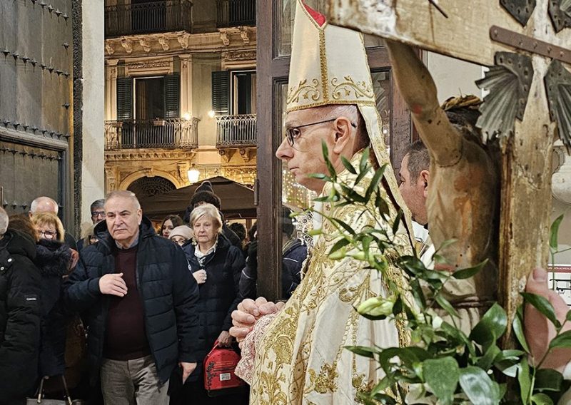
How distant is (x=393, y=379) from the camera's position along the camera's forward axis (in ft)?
4.17

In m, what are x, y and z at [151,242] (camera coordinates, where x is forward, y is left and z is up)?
(5.11, 0.80, -0.24)

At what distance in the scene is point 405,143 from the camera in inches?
147

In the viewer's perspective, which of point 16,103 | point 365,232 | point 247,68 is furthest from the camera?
point 247,68

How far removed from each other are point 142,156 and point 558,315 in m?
24.3

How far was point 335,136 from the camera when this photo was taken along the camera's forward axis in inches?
93.8

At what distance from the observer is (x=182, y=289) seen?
506cm

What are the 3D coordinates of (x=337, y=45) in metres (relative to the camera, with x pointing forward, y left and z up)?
(2.48, -0.15, 0.46)

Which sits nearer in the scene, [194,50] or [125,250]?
[125,250]

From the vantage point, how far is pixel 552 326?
1.44 metres

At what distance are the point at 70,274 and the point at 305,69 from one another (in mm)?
3033

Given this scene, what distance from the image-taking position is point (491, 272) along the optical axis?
59.3 inches

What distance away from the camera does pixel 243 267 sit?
221 inches

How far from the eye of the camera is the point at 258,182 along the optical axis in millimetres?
4020

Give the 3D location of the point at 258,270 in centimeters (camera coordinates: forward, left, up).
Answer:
(408, 13, -33)

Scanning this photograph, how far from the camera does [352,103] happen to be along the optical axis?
2424mm

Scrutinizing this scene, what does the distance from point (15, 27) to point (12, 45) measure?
146 millimetres

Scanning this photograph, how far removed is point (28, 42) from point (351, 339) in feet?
18.1

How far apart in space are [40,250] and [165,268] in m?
0.73

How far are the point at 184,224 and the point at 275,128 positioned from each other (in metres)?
3.75

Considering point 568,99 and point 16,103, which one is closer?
point 568,99

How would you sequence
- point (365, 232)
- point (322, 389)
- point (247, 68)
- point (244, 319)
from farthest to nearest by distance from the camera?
point (247, 68)
point (244, 319)
point (322, 389)
point (365, 232)
